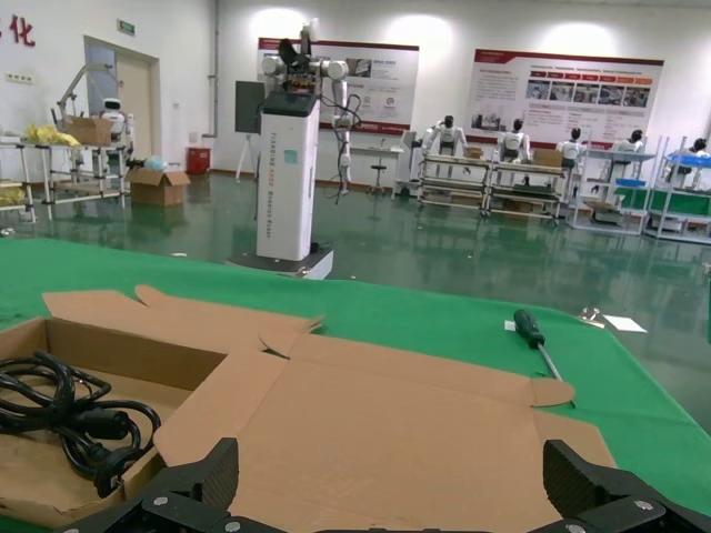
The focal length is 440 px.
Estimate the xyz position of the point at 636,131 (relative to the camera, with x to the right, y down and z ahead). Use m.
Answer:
(3.768, -1.866, 5.836)

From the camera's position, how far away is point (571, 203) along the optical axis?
5891 millimetres

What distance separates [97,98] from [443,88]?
4.584m

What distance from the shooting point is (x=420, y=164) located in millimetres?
6197

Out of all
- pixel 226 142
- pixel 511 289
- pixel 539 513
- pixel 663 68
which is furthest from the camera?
pixel 226 142

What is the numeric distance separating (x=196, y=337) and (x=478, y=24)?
22.111ft

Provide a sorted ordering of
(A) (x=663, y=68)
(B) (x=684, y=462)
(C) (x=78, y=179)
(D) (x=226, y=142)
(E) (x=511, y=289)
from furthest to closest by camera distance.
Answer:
(D) (x=226, y=142) > (A) (x=663, y=68) > (C) (x=78, y=179) > (E) (x=511, y=289) > (B) (x=684, y=462)

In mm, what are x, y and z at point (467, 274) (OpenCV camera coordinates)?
(898, 47, 3585)

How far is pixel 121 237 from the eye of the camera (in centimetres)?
374.9

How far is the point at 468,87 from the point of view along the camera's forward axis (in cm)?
621.0

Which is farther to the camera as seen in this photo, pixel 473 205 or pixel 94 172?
pixel 473 205

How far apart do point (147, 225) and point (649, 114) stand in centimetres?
647.7

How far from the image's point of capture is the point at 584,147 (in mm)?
5773

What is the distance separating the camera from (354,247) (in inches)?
160.94

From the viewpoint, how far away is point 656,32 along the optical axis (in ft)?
18.475

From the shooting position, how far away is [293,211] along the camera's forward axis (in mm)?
2524

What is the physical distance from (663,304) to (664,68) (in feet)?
13.696

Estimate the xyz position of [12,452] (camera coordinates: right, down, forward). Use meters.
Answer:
(-0.284, 0.151, 0.354)

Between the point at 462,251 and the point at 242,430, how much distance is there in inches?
158.28

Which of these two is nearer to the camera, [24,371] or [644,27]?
[24,371]

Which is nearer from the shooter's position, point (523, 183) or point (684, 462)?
point (684, 462)

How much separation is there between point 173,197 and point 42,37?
2.131m

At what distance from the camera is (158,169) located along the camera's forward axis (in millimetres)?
5030
